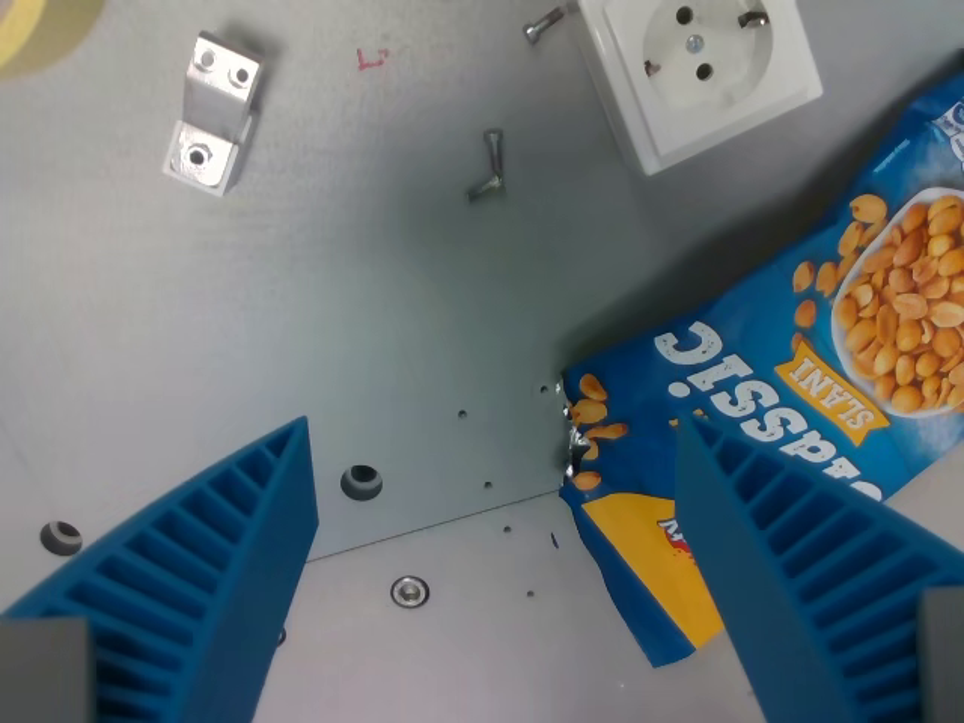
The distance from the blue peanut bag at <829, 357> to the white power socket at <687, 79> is 11.5 centimetres.
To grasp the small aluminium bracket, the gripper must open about 2.4 centimetres.
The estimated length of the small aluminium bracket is 5.1 centimetres.
